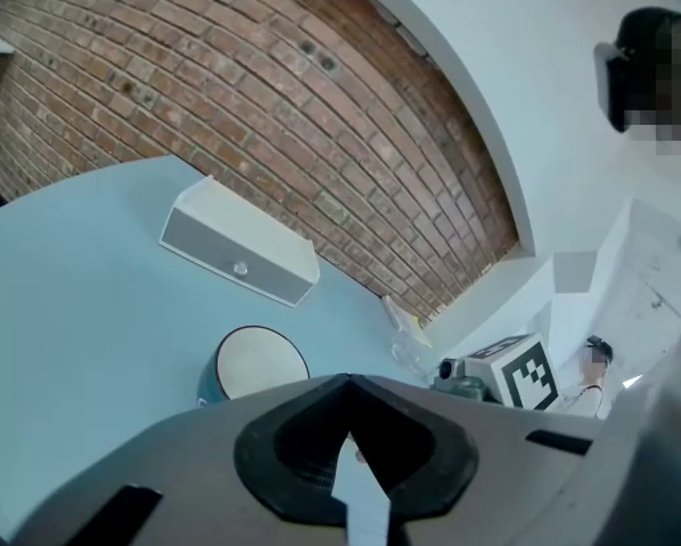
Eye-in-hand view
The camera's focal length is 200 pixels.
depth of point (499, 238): 76.8 cm.
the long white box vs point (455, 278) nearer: The long white box.
